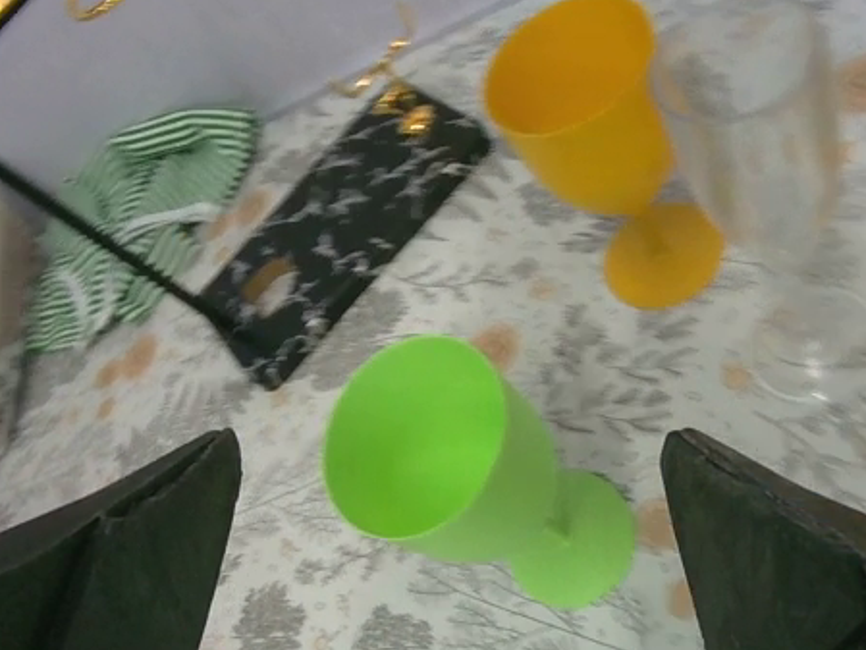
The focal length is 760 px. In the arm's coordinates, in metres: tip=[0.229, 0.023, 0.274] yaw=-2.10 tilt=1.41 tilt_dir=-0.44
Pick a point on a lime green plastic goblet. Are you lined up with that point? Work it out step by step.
Lime green plastic goblet: at (438, 463)
Going straight down, the gripper lands at: (734, 631)
Error right in the image ≈ -0.099 m
Error up in the image ≈ 0.066 m
Image right, in the arm's axes = (cos(yaw), sin(yaw)) = (cos(-2.10), sin(-2.10)) = (-0.505, -0.863)
Image up, in the arm's axes = (-sin(yaw), cos(yaw)) = (0.863, -0.505)
Move = error right × image right + error up × image up = -0.099 × (-0.505, -0.863) + 0.066 × (0.863, -0.505) = (0.107, 0.052) m
Goal = tip + move = (0.229, 0.023) + (0.107, 0.052) = (0.336, 0.075) m
Distance to move = √(0.107² + 0.052²) = 0.119 m
Lined up (within 0.02 m)? 0.119 ≥ 0.02, so no
